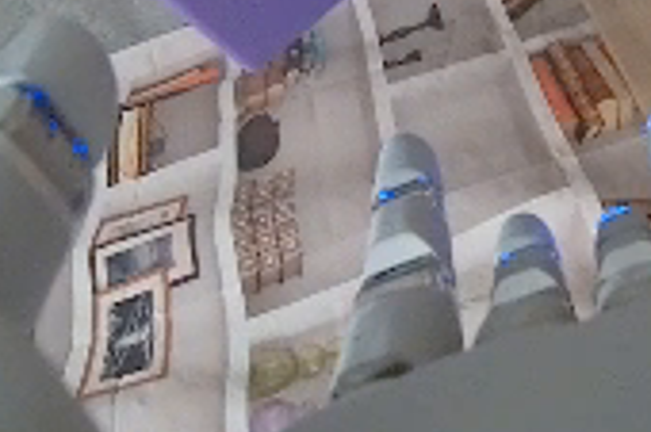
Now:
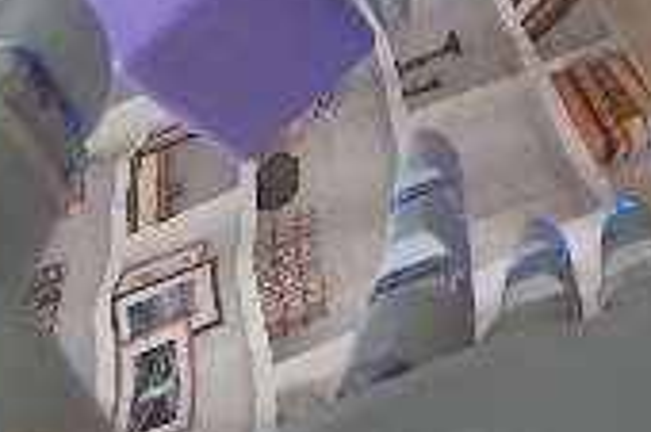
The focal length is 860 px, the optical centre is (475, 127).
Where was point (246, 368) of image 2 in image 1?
[221, 321]
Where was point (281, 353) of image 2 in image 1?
[255, 308]
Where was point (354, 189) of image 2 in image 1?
[332, 155]
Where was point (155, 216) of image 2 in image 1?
[135, 169]
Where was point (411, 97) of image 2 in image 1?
[392, 69]
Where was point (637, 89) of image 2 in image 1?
[610, 73]
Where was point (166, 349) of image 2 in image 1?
[142, 299]
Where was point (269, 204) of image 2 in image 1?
[248, 165]
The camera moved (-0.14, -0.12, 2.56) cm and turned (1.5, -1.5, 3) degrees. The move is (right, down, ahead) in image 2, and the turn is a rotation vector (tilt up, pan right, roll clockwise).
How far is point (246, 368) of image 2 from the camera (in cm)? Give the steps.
Same point in image 1: (221, 321)
Lens distortion: small, but non-square pixels can throw off triangulation
Estimated depth ~ 69.2 cm
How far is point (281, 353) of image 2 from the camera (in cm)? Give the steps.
Same point in image 1: (255, 308)
Lens distortion: small, but non-square pixels can throw off triangulation
Estimated depth ~ 69.1 cm
